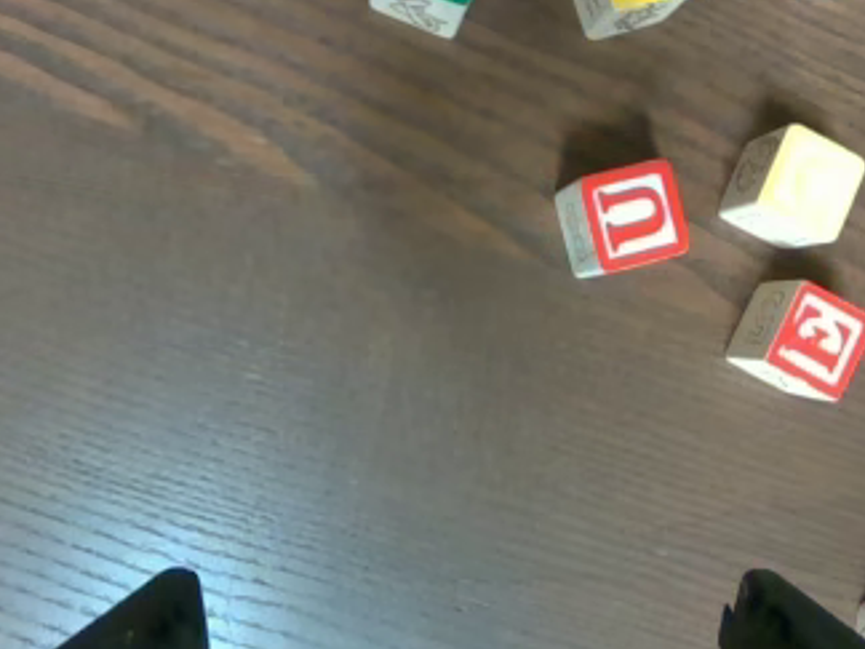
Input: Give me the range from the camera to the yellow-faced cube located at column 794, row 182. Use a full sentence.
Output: Seen from the camera, the yellow-faced cube located at column 794, row 182 lies at a depth of 27.5cm.
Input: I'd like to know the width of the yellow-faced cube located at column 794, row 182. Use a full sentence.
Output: The span of the yellow-faced cube located at column 794, row 182 from edge to edge is 3.9cm.
